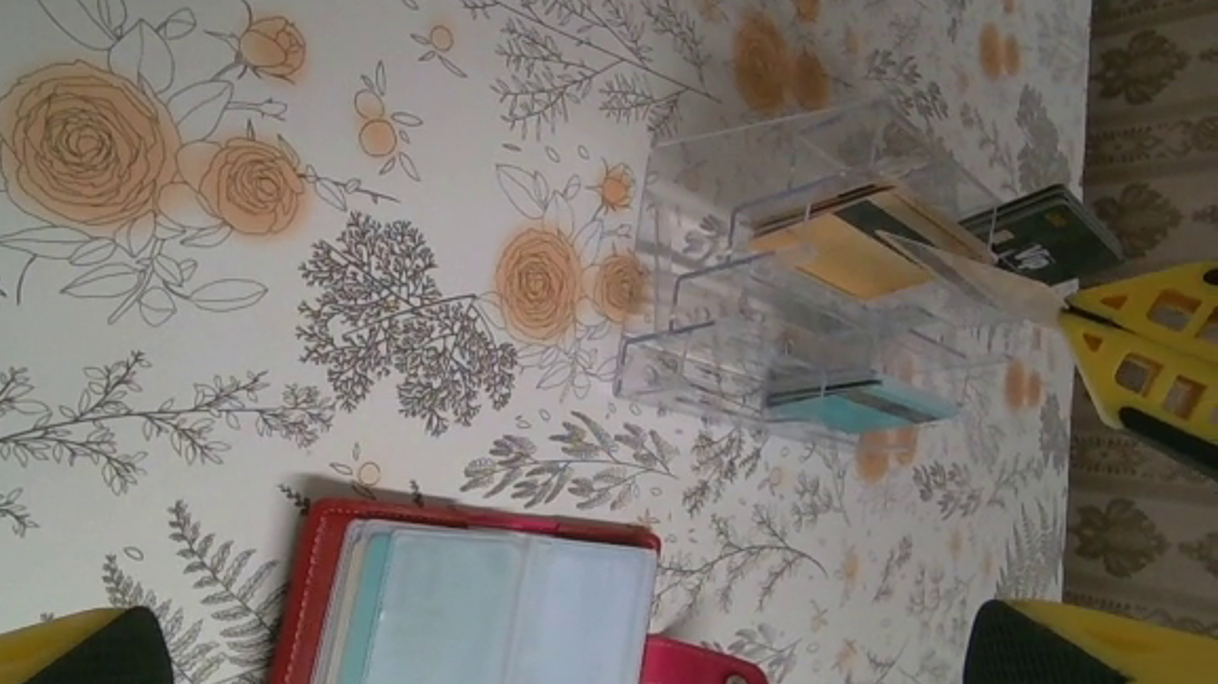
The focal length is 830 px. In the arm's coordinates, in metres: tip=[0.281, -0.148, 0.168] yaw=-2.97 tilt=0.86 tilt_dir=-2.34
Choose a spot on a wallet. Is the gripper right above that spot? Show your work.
Wallet: pixel (465, 655)
Where the gripper would land: (147, 488)
Gap right in the picture ≈ 0.091 m
Gap up in the picture ≈ -0.064 m
Picture right, in the arm's axes = (cos(yaw), sin(yaw)) = (cos(-2.97), sin(-2.97)) = (-0.985, -0.171)
Picture up, in the arm's axes = (-sin(yaw), cos(yaw)) = (0.171, -0.985)
Move = gap right × picture right + gap up × picture up = 0.091 × (-0.985, -0.171) + (-0.064) × (0.171, -0.985) = (-0.101, 0.047) m
Target = tip + move = (0.281, -0.148) + (-0.101, 0.047) = (0.180, -0.101) m
Length of the move = √((-0.101)² + 0.047²) = 0.111 m
Lined up (within 0.02 m)? 0.111 ≥ 0.02, so no
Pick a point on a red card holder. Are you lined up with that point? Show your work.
Red card holder: pixel (680, 668)
Where the gripper would land: (147, 488)
Gap right in the picture ≈ 0.199 m
Gap up in the picture ≈ -0.096 m
Picture right, in the arm's axes = (cos(yaw), sin(yaw)) = (cos(-2.97), sin(-2.97)) = (-0.985, -0.171)
Picture up, in the arm's axes = (-sin(yaw), cos(yaw)) = (0.171, -0.985)
Move = gap right × picture right + gap up × picture up = 0.199 × (-0.985, -0.171) + (-0.096) × (0.171, -0.985) = (-0.212, 0.061) m
Target = tip + move = (0.281, -0.148) + (-0.212, 0.061) = (0.069, -0.087) m
Length of the move = √((-0.212)² + 0.061²) = 0.221 m
Lined up (within 0.02 m)? 0.221 ≥ 0.02, so no
